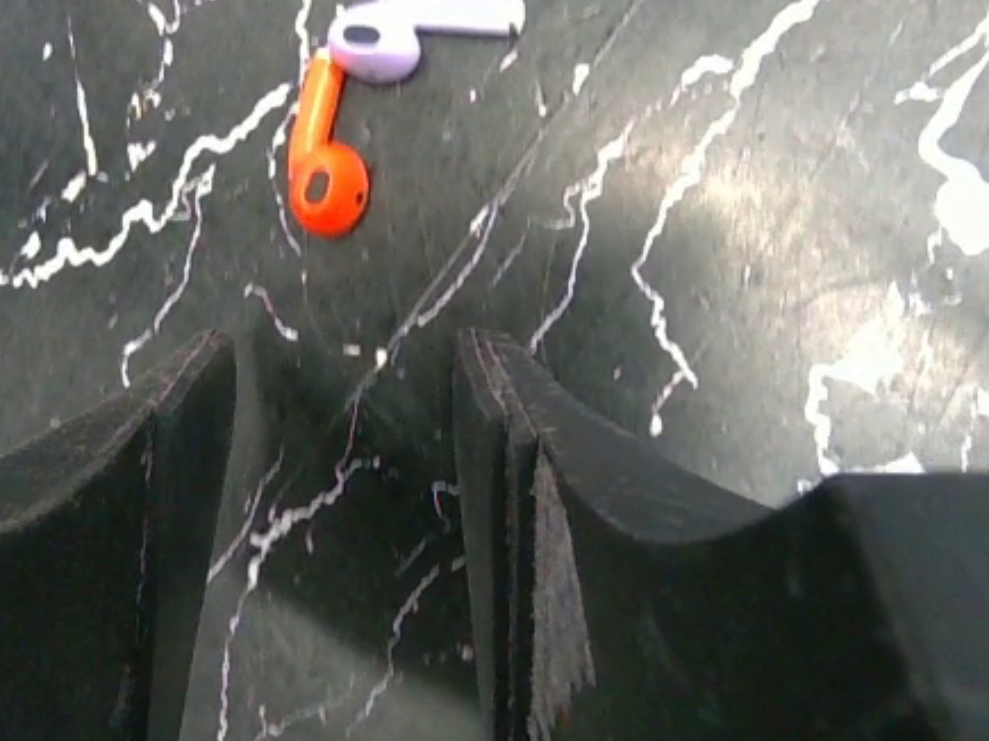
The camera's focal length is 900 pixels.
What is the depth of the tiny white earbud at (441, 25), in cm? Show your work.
Actual span: about 3.3 cm
Edge pixels: (333, 54), (524, 4)
Apparent span = sqrt((524 - 333)^2 + (54 - 4)^2) = 197 px
Depth = focal length * actual span / apparent span = 900 * 3.3 / 197 = 15.1 cm
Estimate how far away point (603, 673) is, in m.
0.064
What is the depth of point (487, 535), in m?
0.119
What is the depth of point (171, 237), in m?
0.169
